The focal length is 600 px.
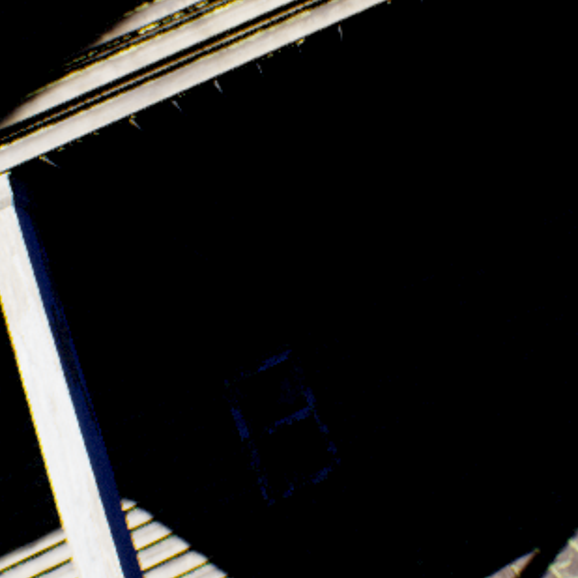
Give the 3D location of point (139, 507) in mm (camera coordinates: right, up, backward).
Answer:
(-1793, -2586, -8051)

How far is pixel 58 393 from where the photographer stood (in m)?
3.09

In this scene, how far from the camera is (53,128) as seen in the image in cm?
330

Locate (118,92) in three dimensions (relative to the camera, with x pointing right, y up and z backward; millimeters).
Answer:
(-932, 1104, -3269)

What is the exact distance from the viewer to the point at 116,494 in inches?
124

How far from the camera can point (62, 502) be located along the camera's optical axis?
3019mm

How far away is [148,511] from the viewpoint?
8.02 metres

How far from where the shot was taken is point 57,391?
310 cm

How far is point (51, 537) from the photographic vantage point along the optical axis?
819cm

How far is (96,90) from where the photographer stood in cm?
329

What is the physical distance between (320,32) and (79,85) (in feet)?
4.51

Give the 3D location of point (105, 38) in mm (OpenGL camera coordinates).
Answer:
(-1037, 1444, -3332)

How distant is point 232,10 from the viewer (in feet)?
10.6
